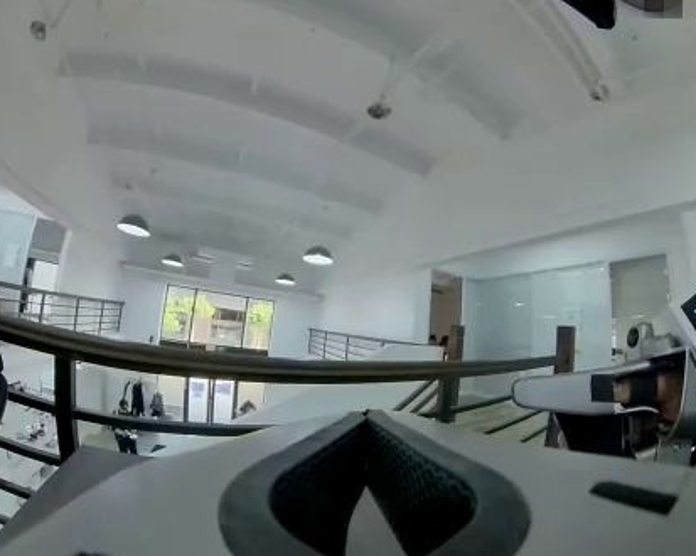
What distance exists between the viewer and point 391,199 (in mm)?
4805

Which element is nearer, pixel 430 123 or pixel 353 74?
pixel 353 74

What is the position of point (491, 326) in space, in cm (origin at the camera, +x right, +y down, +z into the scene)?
(285.3, 96.4, 457.7)

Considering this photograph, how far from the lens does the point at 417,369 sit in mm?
979

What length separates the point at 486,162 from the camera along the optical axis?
9.661 feet

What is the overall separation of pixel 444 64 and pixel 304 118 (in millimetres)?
1928

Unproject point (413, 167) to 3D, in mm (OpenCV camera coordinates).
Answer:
(1032, -1782, 3812)

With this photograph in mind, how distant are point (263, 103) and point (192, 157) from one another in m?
1.851

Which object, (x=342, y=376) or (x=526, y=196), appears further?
(x=526, y=196)

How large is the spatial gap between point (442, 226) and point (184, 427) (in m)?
3.641

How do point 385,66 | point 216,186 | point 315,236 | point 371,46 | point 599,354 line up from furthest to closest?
point 315,236, point 216,186, point 599,354, point 385,66, point 371,46

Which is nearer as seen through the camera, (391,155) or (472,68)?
(472,68)

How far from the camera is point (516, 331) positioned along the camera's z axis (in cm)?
408.4

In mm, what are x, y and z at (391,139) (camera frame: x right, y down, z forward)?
(621, -2064, 3458)

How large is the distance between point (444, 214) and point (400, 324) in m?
2.099

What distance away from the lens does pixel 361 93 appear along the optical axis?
9.012 feet

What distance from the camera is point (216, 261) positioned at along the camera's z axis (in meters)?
6.478

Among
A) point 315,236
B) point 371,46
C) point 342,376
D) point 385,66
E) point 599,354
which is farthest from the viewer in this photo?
point 315,236

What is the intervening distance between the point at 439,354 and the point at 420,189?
2712 millimetres

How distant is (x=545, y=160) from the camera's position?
2.196 m

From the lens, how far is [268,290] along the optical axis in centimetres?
754.5

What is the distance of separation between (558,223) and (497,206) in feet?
2.644

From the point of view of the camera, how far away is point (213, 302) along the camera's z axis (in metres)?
7.055
